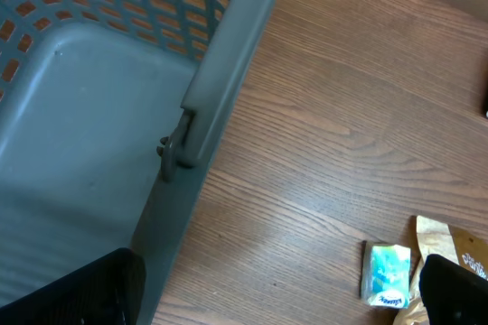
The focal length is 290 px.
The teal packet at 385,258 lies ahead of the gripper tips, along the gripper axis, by 197 millimeters.
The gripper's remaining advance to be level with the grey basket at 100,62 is 295 millimeters.
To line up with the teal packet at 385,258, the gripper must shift right.
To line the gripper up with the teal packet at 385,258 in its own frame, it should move 129 millimeters to the right and 187 millimeters down.
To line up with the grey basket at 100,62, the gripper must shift left.
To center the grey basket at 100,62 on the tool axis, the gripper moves 214 millimeters to the left and 27 millimeters up.
